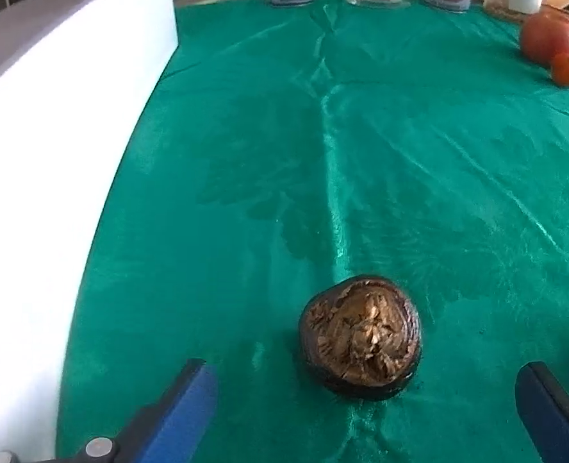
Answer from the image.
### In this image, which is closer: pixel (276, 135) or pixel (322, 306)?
Pixel (322, 306)

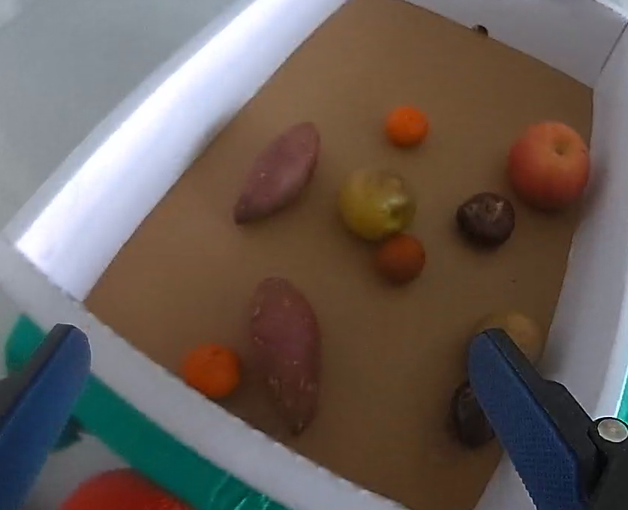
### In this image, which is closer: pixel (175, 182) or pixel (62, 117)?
Pixel (175, 182)

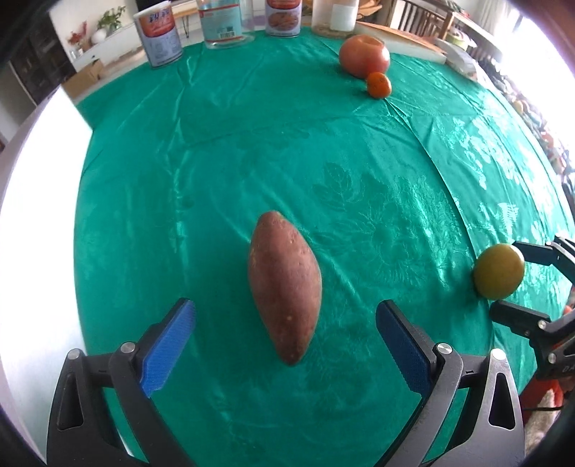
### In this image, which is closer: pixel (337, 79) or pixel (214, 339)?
Pixel (214, 339)

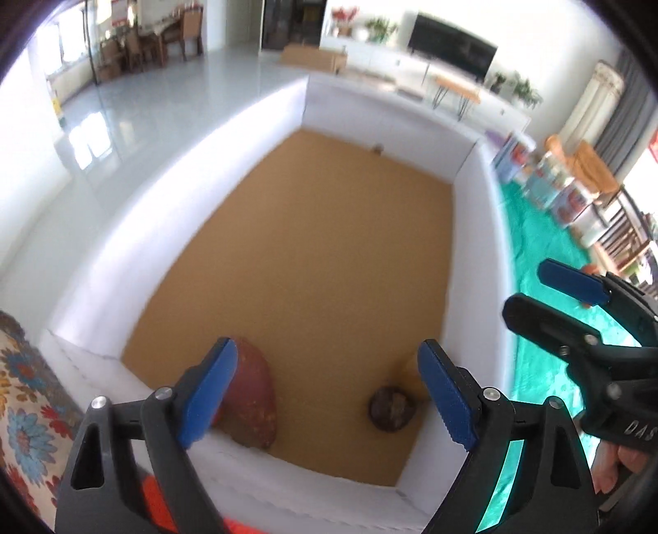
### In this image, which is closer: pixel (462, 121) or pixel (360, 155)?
Pixel (360, 155)

